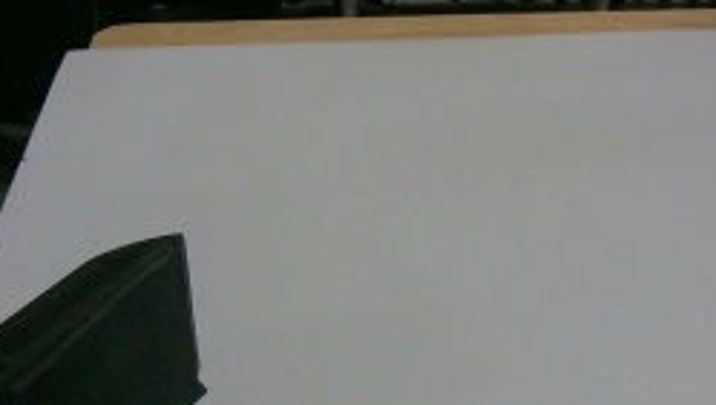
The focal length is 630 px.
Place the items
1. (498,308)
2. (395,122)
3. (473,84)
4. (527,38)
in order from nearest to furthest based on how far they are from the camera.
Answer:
(498,308), (395,122), (473,84), (527,38)

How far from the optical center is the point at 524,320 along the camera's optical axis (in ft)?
0.75

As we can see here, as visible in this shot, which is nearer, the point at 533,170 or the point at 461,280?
the point at 461,280

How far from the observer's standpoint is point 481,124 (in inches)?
13.67

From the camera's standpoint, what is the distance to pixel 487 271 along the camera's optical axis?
9.89 inches

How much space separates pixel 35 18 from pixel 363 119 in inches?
45.62

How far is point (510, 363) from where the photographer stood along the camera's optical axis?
0.700ft

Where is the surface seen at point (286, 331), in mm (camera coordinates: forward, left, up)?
(228, 25, -47)

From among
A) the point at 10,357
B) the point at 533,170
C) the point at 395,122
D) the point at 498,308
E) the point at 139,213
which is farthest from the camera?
the point at 395,122

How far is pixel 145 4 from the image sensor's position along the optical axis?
6.220 ft

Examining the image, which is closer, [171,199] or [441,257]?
[441,257]

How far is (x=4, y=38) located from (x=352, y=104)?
118.0 centimetres

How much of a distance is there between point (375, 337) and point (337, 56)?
243 millimetres

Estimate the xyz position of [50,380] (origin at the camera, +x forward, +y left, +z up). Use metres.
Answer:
(0.064, 0.030, -0.018)

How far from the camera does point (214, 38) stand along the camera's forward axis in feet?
1.57

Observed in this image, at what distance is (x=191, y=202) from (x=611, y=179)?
202 millimetres

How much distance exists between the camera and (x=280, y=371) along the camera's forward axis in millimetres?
214

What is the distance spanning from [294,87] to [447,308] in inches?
7.76

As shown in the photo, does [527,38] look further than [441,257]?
Yes

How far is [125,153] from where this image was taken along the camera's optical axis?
0.33 meters

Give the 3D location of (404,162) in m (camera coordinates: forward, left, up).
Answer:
(0.317, -0.024, 0.020)

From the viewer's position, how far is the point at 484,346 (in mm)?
220
